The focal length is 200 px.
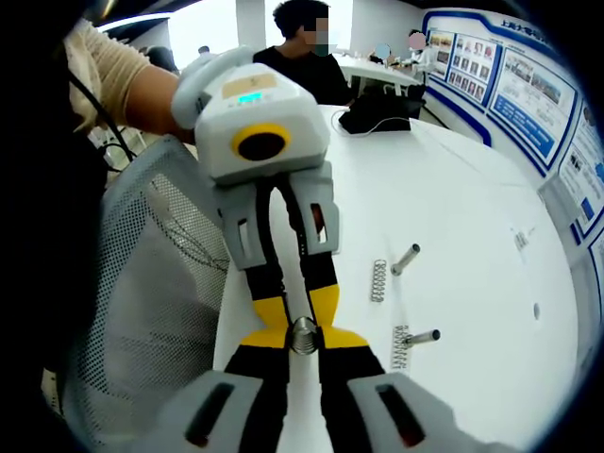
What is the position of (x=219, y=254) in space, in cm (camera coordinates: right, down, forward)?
(-15.9, 3.9, 34.2)

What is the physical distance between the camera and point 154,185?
0.180 m

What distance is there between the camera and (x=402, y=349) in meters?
0.181

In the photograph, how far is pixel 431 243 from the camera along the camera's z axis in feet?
0.863

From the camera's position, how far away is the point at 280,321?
12.5cm

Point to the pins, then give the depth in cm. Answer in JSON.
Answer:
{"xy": [406, 258], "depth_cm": 20.6}

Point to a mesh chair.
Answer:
[161, 284]

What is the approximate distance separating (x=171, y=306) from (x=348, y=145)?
17.47 inches

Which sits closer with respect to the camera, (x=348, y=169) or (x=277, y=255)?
(x=277, y=255)

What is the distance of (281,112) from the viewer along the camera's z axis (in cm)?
7.2

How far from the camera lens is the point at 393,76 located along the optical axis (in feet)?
4.349

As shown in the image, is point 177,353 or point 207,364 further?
point 207,364

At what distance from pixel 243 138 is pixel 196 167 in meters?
0.183

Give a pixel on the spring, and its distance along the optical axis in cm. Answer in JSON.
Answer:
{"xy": [302, 332], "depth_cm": 11.1}

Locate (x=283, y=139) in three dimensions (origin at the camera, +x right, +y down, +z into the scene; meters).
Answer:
(-0.010, -0.044, 0.085)

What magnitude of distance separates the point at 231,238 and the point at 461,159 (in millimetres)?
633

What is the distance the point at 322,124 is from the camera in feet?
0.291

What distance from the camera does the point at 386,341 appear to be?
189mm

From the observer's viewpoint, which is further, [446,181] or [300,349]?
[446,181]

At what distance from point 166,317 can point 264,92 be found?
0.789 ft
